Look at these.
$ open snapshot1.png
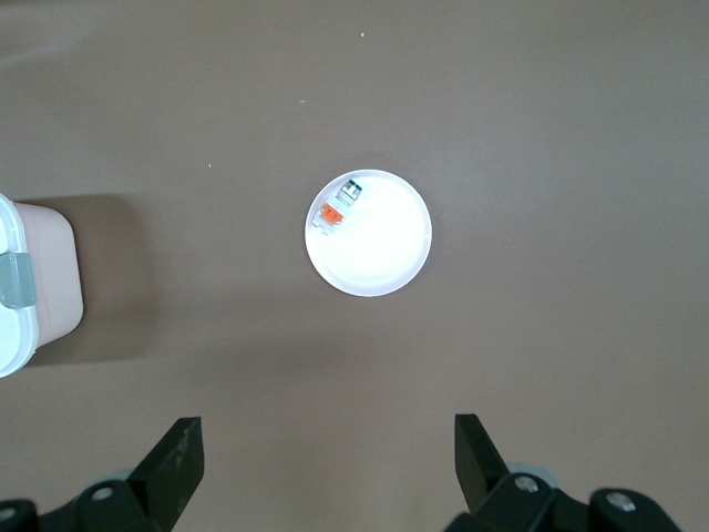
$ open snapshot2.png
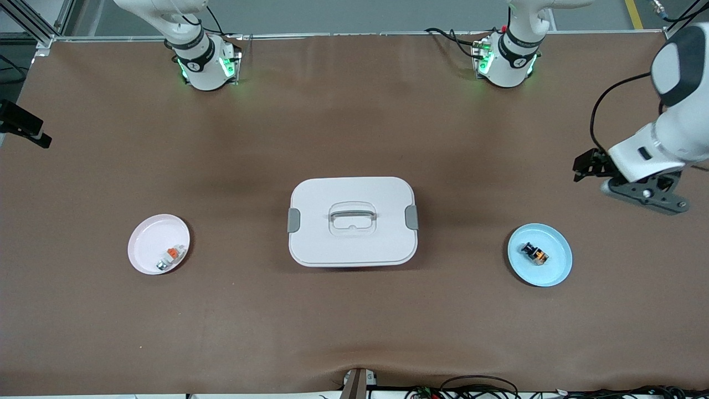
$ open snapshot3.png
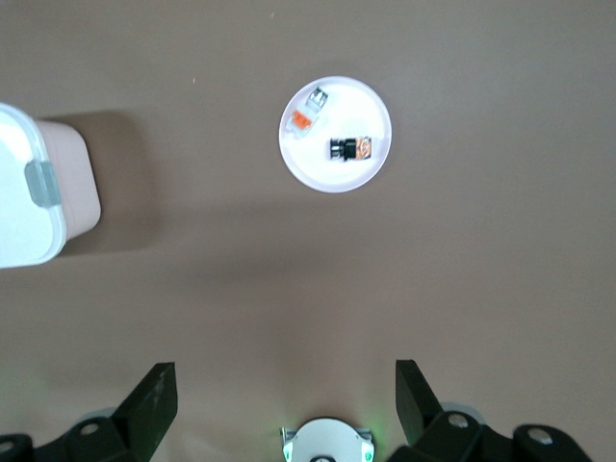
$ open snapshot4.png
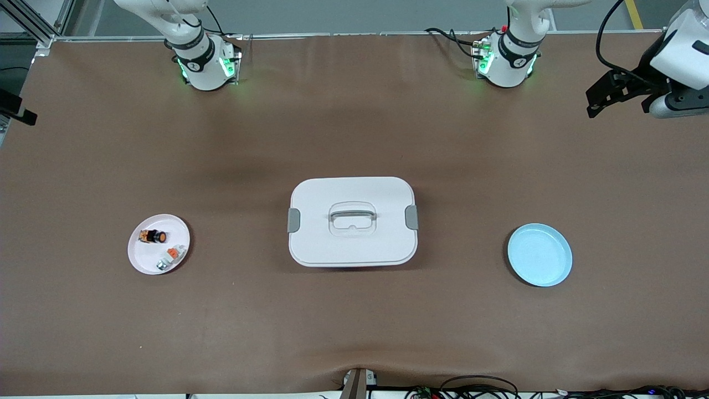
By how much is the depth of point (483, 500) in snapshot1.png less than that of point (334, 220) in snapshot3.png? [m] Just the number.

0.554

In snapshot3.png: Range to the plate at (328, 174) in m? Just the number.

0.642

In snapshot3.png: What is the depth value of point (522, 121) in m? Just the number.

0.594

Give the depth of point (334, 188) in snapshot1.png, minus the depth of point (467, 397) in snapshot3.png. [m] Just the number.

-0.095

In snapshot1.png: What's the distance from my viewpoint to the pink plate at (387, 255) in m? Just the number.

0.640

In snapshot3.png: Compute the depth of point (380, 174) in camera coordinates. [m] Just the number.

0.636

